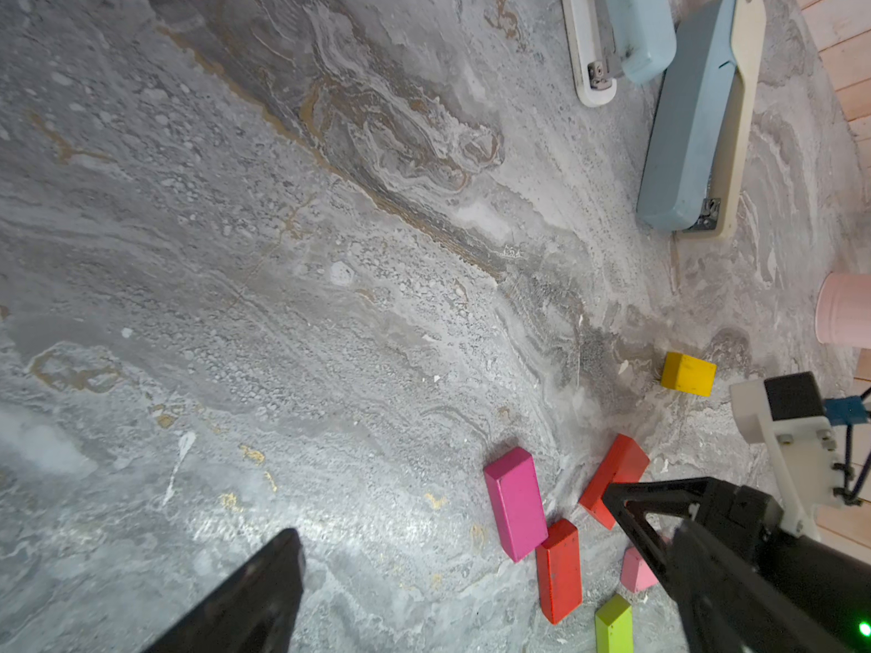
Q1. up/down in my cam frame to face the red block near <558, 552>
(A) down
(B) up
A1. (A) down

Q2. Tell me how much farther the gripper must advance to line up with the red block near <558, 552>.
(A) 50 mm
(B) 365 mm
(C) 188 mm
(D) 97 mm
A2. (D) 97 mm

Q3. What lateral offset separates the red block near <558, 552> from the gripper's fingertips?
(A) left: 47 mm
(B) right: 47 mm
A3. (B) right: 47 mm

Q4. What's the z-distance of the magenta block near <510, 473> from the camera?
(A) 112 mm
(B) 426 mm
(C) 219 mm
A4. (C) 219 mm

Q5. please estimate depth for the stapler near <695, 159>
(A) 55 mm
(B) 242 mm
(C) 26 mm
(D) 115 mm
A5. (B) 242 mm

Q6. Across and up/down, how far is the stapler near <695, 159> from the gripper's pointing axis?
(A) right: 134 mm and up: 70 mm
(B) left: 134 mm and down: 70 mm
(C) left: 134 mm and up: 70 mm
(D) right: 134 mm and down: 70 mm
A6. (A) right: 134 mm and up: 70 mm

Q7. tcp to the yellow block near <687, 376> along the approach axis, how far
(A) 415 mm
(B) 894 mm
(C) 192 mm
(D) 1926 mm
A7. (C) 192 mm

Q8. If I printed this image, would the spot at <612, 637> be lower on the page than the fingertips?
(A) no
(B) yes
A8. (B) yes

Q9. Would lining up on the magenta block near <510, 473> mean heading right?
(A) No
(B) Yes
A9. (B) Yes

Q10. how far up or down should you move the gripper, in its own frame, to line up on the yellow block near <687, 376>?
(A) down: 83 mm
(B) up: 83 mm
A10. (A) down: 83 mm

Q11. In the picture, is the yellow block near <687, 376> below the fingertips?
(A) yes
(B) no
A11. (B) no

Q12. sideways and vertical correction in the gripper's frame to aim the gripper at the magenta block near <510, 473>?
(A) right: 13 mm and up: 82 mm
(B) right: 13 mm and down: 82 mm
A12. (B) right: 13 mm and down: 82 mm

